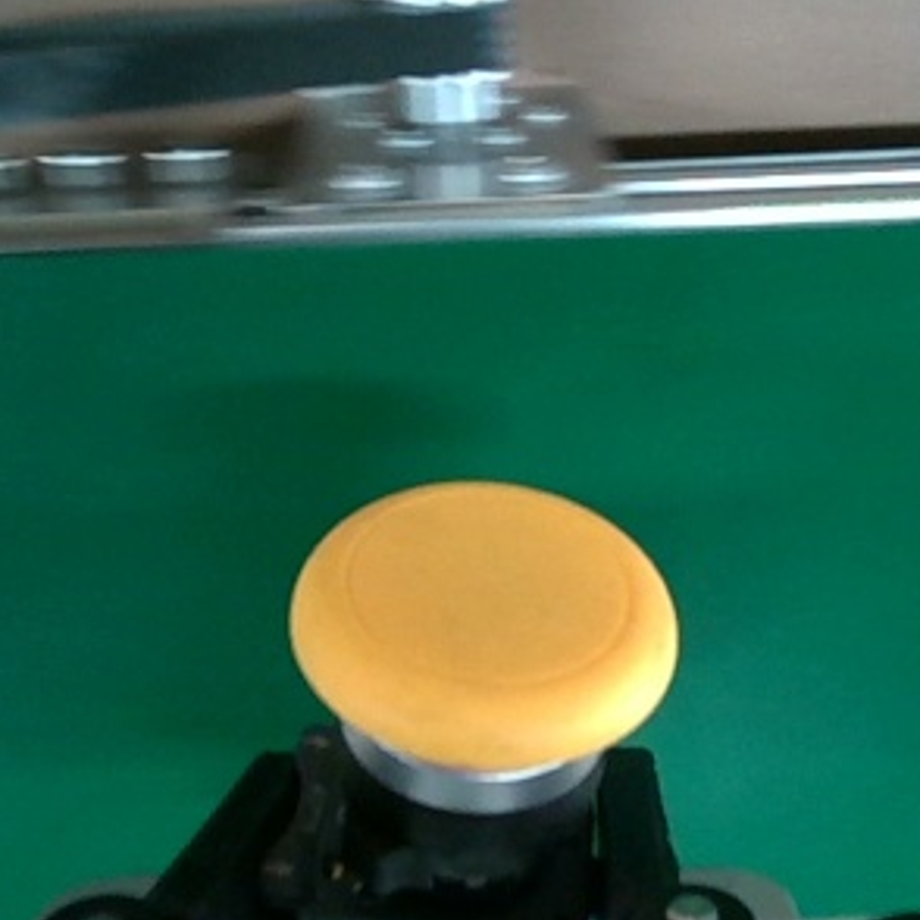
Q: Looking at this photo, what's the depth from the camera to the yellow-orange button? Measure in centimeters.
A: 11.9
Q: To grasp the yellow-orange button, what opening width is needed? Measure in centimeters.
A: 3.6
